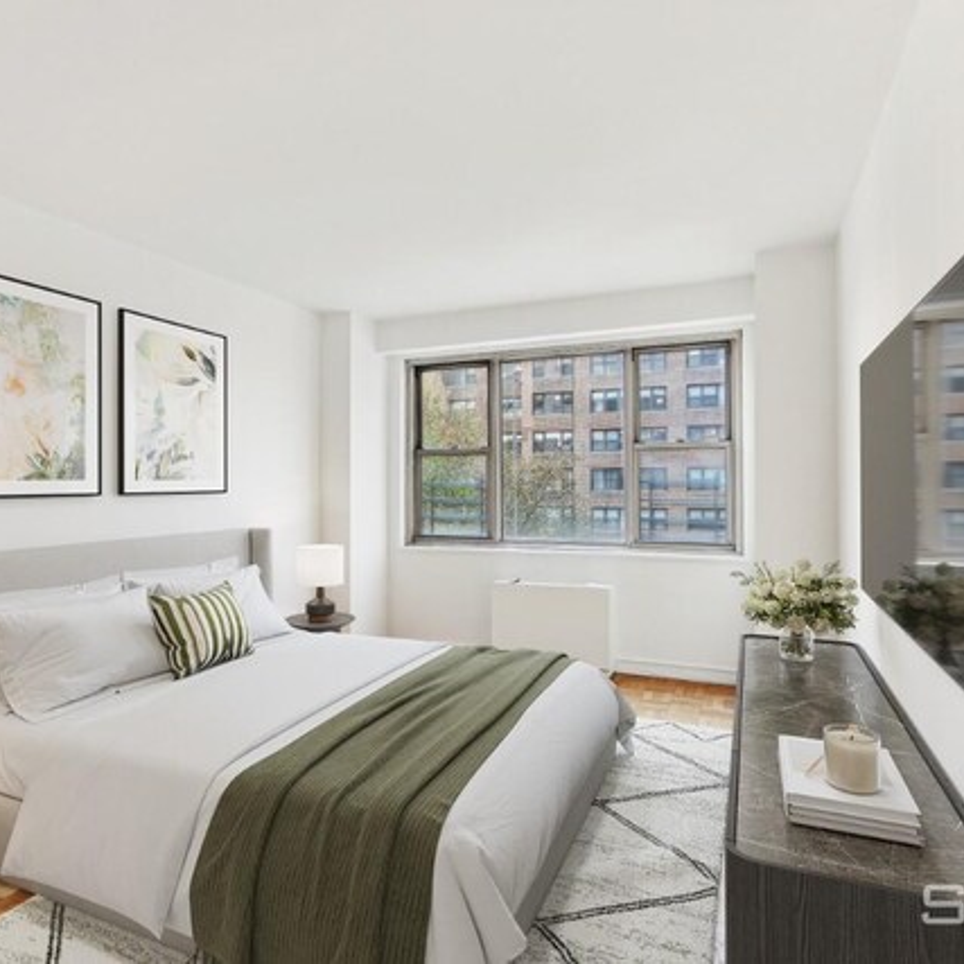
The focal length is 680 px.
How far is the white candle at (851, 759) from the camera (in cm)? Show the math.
Edges: (851, 724), (851, 794)
Real size ≈ 15.2 cm
Apparent size = 794 - 724 = 70 px
Distance from the camera = focal length * real size / apparent size = 680 * 15.2 / 70 = 147.7 cm
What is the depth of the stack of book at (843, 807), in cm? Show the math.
Edges: (780, 787), (917, 803)
Real size ≈ 29.0 cm
Apparent size = sqrt((917 - 780)^2 + (803 - 787)^2) = 138 px
Distance from the camera = focal length * real size / apparent size = 680 * 29.0 / 138 = 142.9 cm
